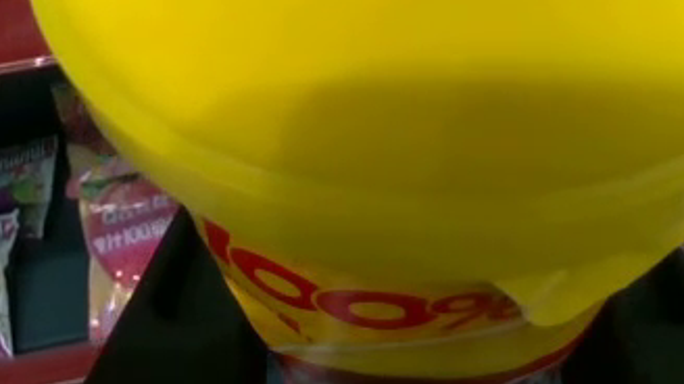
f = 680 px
Along the viewing direction, how far away is pixel (x=386, y=374)?
=> Pixel (x=386, y=374) sits about 7.3 cm away.
Distance from camera: which is greater, pixel (x=388, y=382) or pixel (x=30, y=318)?
=> Looks like pixel (x=30, y=318).
Could you check if pixel (x=349, y=364) is closer to the camera than 10 cm? Yes or no?
=> Yes
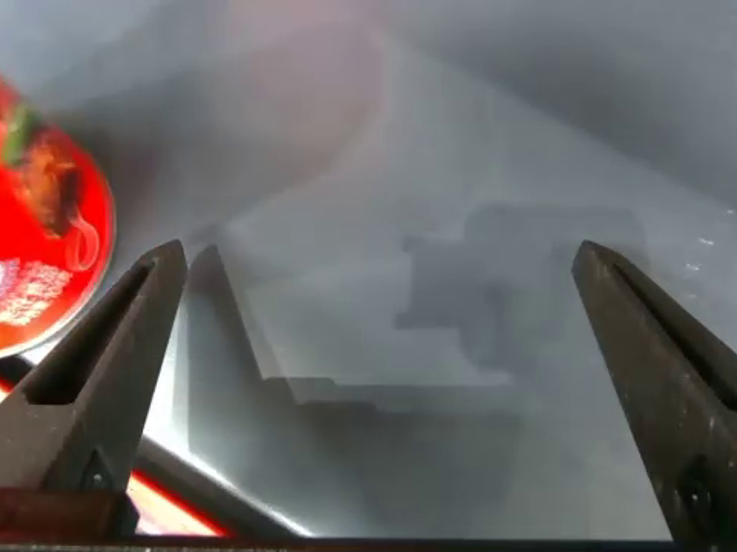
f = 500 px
Along the viewing direction, how far away is pixel (x=662, y=118)?
=> Pixel (x=662, y=118) sits about 16.1 cm away.
Distance from camera: which is greater, pixel (x=40, y=224) or pixel (x=579, y=216)?
=> Looks like pixel (x=579, y=216).
Could you check if pixel (x=631, y=161) is closer to the camera than 9 cm? Yes or no?
=> No
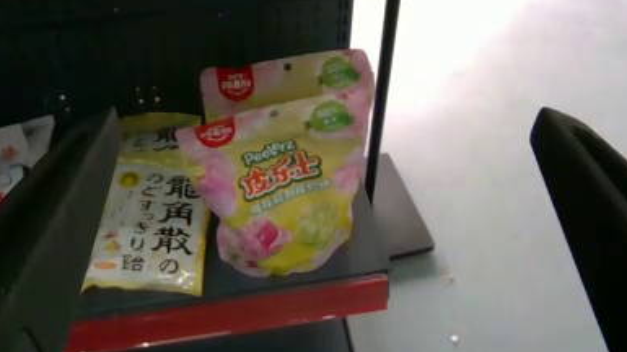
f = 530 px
Along the viewing direction, how far away is pixel (x=448, y=238)?
=> Pixel (x=448, y=238) sits about 124.0 cm away.
Distance from camera: which is greater, pixel (x=142, y=114) or pixel (x=144, y=255)?
=> Looks like pixel (x=142, y=114).
Could you check if pixel (x=276, y=341) is closer to the camera than 200 cm? Yes or no?
=> Yes
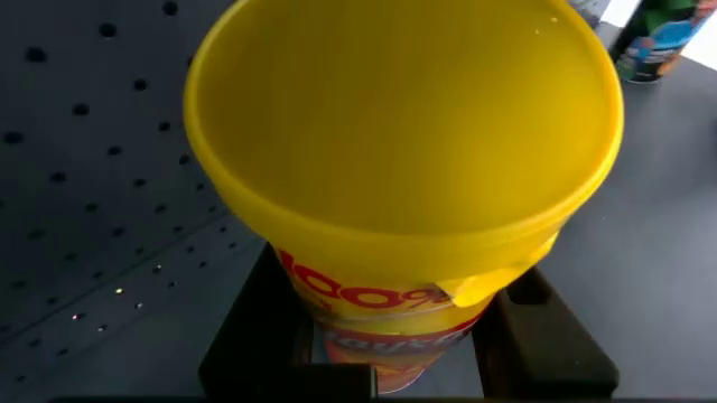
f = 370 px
Along the viewing direction, how far away is pixel (x=608, y=340)?
=> Pixel (x=608, y=340) sits about 24.5 cm away.
Could you check if pixel (x=499, y=354) is closer to the camera than 4 cm? Yes or no?
=> No
